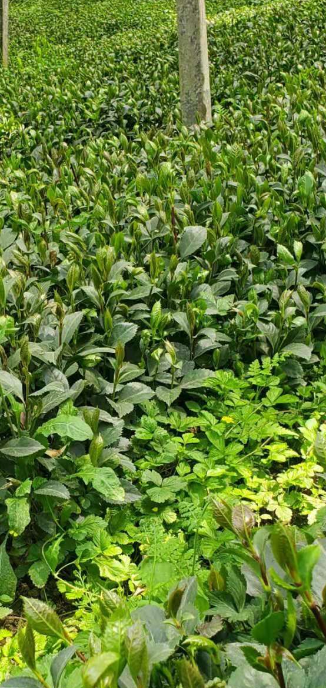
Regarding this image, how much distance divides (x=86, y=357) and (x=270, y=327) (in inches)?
31.9

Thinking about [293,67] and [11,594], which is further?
[293,67]

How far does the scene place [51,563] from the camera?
2466mm

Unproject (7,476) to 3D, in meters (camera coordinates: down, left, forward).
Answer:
(0.45, 0.53, 2.77)

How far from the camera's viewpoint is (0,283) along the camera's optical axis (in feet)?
9.63

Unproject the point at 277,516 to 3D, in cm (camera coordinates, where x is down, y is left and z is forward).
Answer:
(53, -35, 252)

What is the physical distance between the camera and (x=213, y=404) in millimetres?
3269

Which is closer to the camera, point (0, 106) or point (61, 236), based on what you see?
point (61, 236)

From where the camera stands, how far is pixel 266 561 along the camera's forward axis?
134 cm

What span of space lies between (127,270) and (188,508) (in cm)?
112

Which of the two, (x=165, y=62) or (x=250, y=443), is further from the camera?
(x=165, y=62)

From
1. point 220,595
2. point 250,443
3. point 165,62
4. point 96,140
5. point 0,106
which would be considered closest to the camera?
point 220,595

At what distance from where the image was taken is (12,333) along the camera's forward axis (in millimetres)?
2972

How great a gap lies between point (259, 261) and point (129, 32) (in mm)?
10924

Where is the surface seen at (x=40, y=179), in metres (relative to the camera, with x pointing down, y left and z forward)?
(-0.98, 0.74, 5.06)

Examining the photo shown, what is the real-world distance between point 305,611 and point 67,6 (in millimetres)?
20012

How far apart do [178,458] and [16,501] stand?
28.9 inches

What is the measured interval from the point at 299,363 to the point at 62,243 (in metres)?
1.17

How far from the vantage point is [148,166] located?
5.06 metres

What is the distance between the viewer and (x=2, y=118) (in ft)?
22.9

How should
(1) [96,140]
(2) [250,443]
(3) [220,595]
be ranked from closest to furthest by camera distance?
(3) [220,595] < (2) [250,443] < (1) [96,140]

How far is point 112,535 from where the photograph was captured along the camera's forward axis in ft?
8.89

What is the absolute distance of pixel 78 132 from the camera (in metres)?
6.83
